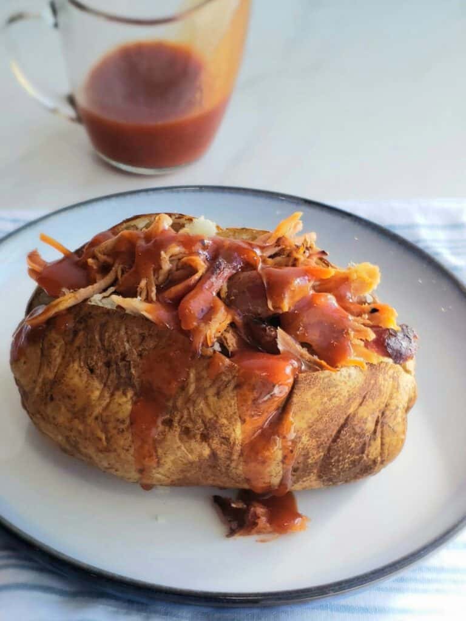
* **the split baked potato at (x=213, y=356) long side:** 13.7 cm
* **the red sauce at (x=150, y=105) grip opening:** 6.8 cm
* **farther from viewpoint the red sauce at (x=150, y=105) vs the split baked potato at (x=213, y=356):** the red sauce
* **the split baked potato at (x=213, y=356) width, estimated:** 8.8 cm
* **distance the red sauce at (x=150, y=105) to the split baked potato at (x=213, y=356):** 20.0 cm
